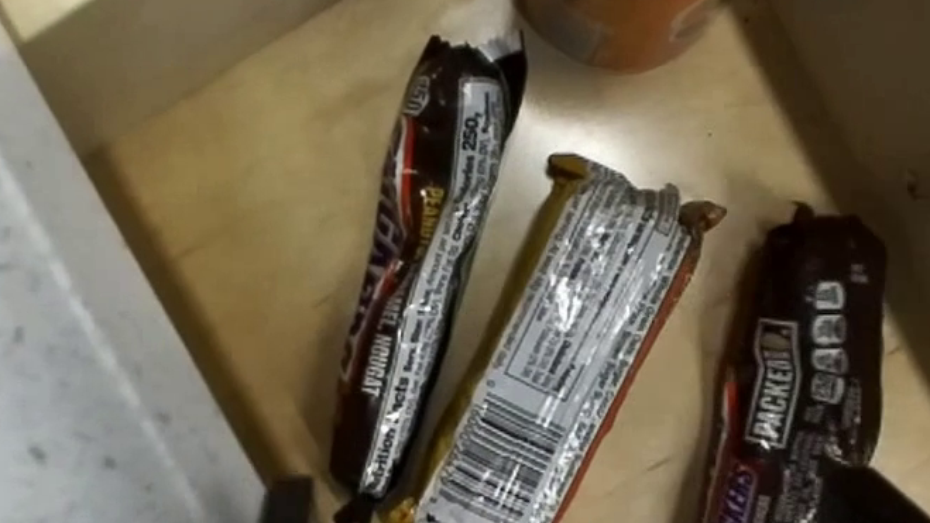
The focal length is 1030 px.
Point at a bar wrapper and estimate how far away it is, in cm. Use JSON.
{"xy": [613, 244], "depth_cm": 25.6}
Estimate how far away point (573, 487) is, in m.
0.272
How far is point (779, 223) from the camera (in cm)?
28.8
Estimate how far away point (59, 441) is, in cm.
15.4
